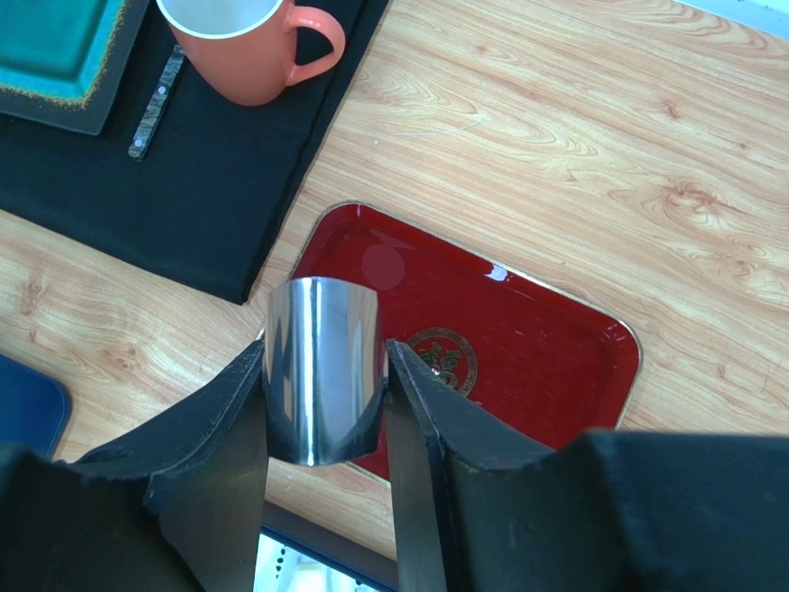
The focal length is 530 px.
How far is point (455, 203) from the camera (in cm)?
39.4
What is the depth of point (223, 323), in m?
0.39
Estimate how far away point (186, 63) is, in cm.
41.7
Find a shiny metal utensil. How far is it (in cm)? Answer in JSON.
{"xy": [324, 344], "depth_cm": 11.9}
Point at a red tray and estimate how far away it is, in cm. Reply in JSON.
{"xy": [525, 348], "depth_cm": 37.0}
